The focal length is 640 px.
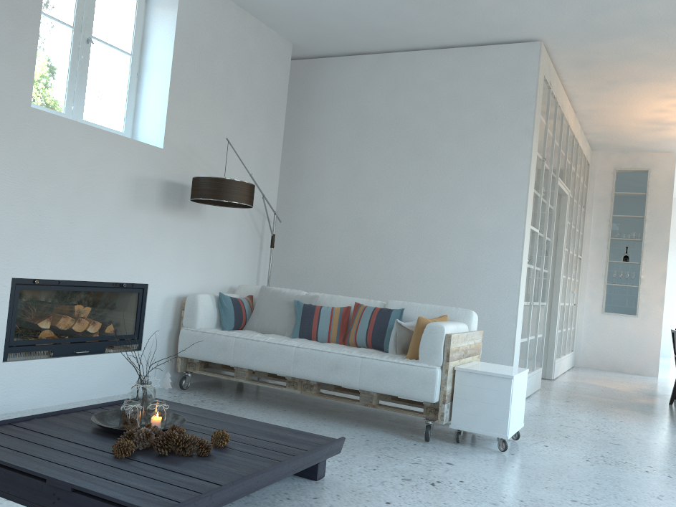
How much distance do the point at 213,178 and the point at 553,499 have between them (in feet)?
9.95

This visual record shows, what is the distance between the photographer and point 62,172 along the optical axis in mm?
4051

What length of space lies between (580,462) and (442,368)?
101 cm

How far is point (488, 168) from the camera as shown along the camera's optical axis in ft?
18.5

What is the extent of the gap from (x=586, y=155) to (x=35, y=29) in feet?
23.7

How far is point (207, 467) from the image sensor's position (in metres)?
2.52

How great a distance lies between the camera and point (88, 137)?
4.21m

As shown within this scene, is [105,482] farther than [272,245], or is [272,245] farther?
[272,245]

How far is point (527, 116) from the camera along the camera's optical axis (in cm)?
552

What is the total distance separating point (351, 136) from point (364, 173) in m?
0.41

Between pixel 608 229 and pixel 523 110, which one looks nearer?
pixel 523 110

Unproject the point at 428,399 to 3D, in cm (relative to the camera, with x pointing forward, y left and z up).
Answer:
(399, -57, -92)

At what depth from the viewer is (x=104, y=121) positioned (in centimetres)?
471

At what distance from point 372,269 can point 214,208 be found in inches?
64.0

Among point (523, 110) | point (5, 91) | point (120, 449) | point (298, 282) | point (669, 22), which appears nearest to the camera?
point (120, 449)

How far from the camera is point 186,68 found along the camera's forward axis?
4984mm

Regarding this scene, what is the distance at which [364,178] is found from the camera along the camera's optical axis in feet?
20.3

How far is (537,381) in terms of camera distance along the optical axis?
6555 millimetres

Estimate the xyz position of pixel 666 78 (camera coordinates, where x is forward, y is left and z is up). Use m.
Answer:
(6.17, -3.21, 1.71)

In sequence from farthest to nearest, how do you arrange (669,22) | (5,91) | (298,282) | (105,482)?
(298,282) > (669,22) > (5,91) > (105,482)

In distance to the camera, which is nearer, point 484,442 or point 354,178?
point 484,442

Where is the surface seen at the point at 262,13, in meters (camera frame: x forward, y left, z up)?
(5.61, 0.67, 2.11)

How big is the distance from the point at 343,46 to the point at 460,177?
1.76 meters
